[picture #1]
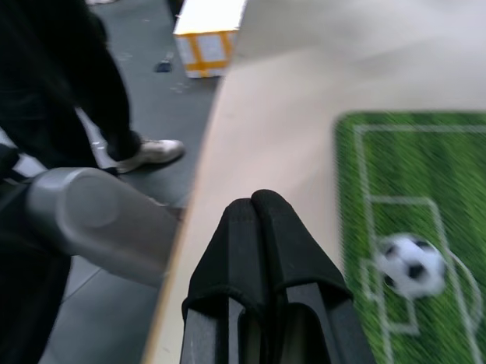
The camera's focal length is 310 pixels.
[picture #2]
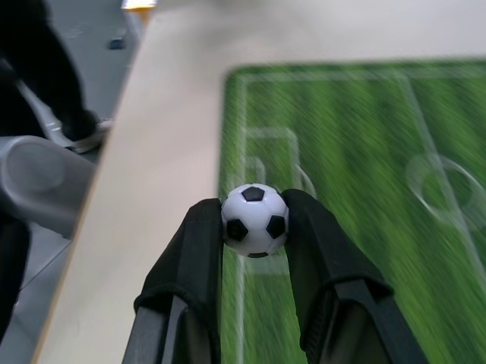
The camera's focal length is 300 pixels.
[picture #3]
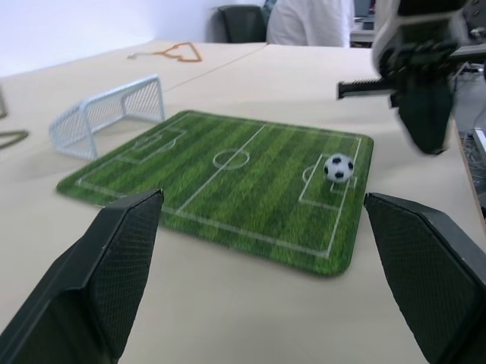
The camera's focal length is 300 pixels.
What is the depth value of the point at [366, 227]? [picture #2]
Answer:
5.8 inches or so.
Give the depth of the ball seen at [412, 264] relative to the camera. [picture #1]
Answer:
5.1 inches.
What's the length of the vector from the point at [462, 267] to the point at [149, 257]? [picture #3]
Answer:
Somewhere around 3.1 inches.
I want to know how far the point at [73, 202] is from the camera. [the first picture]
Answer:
11.8 inches.
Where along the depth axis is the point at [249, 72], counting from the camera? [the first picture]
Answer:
Maybe 8.7 inches.
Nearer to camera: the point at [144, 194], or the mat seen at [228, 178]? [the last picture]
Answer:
Looks like the point at [144, 194].
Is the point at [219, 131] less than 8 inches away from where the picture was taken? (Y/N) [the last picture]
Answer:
N
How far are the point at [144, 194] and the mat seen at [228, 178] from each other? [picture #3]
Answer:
Estimated: 6.1 inches.
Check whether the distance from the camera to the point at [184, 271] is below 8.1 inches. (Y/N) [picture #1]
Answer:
Y
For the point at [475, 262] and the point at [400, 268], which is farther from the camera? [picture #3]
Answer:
The point at [400, 268] is the more distant one.
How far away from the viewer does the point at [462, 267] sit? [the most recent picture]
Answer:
2.4 inches.
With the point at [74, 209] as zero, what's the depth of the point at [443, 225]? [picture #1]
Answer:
-6.3 inches, approximately.
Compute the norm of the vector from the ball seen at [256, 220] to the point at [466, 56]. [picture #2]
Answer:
About 8.5 inches apart.
